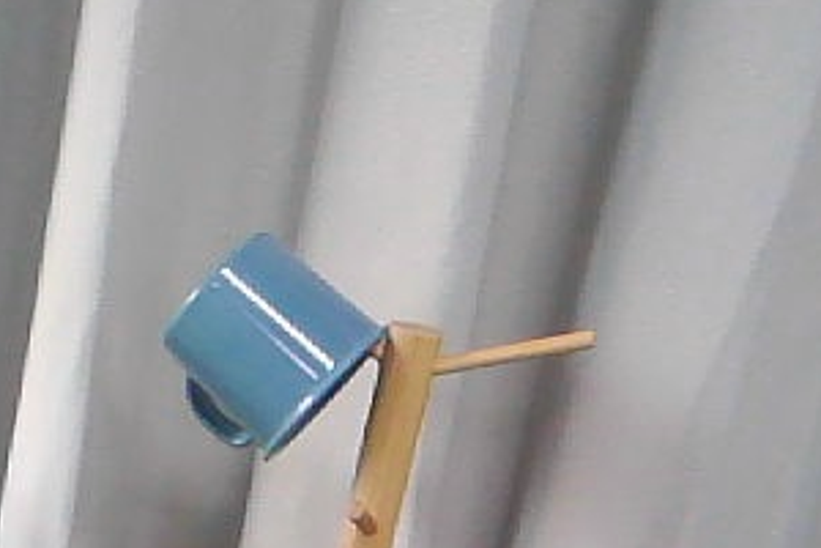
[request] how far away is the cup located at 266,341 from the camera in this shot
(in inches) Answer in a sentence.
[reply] I'd say 20.8 inches.
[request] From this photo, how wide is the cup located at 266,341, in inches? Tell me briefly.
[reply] Approximately 2.8 inches.
